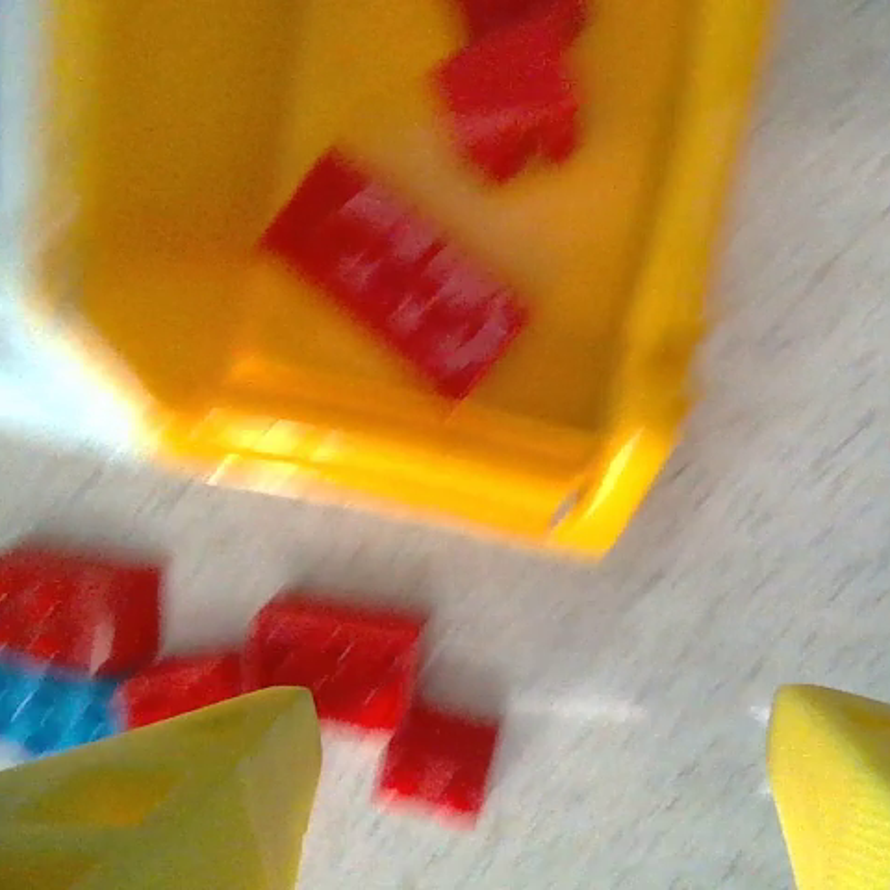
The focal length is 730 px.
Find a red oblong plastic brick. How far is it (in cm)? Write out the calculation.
Pixel: (69, 610)
Opposite edges: (59, 668), (79, 551)
Span in the image = √((79 - 59)² + (668 - 551)²) = 119 px
Real span ≈ 3.5 cm
Depth = focal length · real span / span in the image = 730 · 3.5 / 119 = 21.5 cm
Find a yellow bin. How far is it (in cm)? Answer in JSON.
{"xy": [188, 112], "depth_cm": 15.5}
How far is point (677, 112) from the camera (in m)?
0.19
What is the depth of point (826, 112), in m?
0.19
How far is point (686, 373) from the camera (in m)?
0.13
